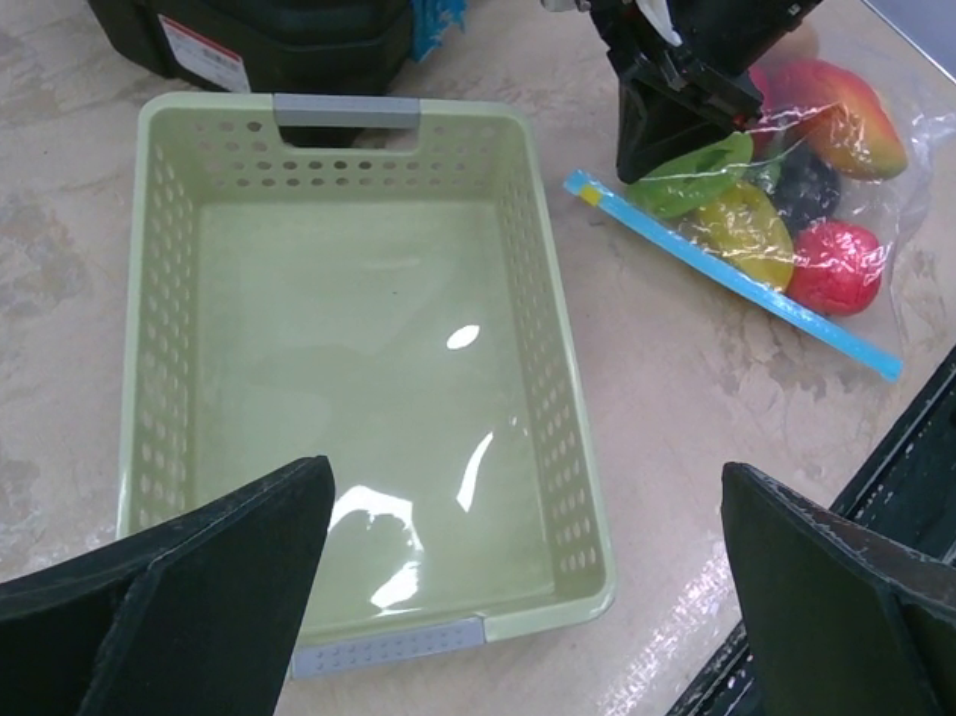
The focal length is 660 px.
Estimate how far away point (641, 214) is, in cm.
43.5
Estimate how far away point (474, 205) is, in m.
0.461
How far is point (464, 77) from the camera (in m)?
0.504
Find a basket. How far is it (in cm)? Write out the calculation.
Pixel: (161, 303)
Endpoints: (122, 406), (569, 326)
Size in pixels = √((569 − 122)² + (406 − 326)²) = 454 px
True size ≈ 21.1 cm
Depth = focal length × true size / size in pixels = 660 × 21.1 / 454 = 30.7 cm
